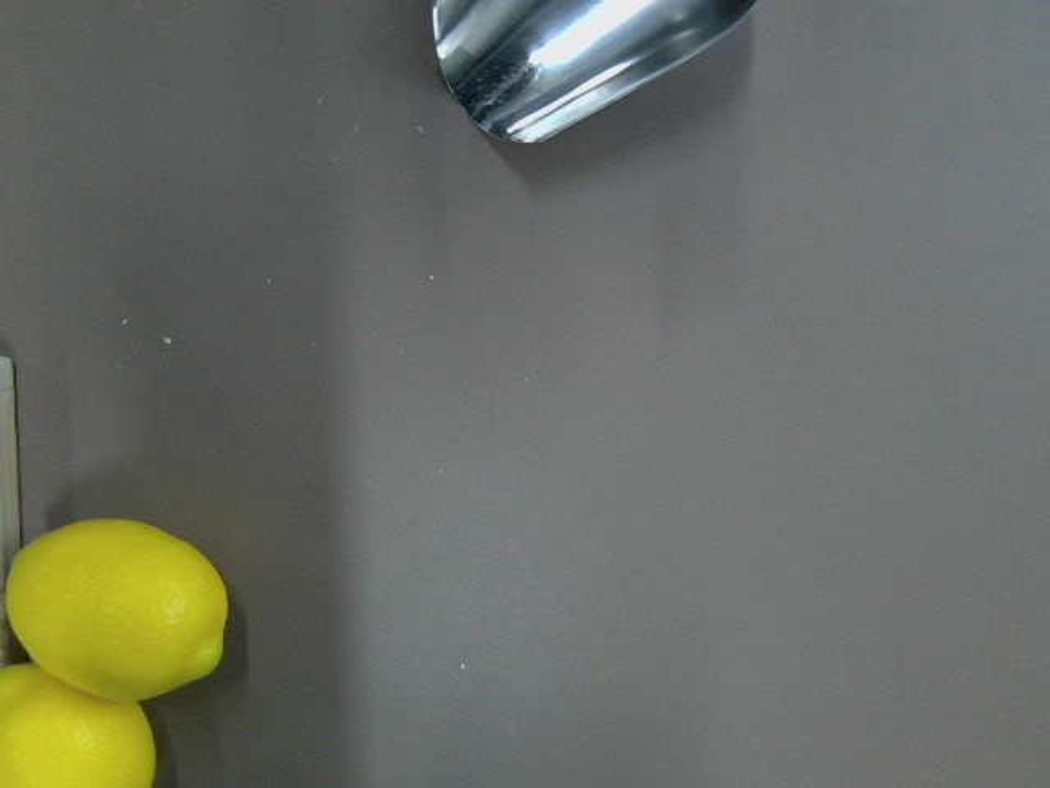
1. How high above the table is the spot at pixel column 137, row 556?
4 centimeters
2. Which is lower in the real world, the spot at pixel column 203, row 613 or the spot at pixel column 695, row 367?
the spot at pixel column 695, row 367
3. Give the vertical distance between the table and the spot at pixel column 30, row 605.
5 centimeters
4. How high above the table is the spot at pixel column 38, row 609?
5 centimeters
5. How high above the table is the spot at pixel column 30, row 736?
6 centimeters
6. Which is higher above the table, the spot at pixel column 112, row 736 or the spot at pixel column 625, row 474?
the spot at pixel column 112, row 736
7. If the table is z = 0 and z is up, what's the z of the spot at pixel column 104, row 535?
4 centimeters
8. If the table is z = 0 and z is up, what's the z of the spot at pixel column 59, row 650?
6 centimeters
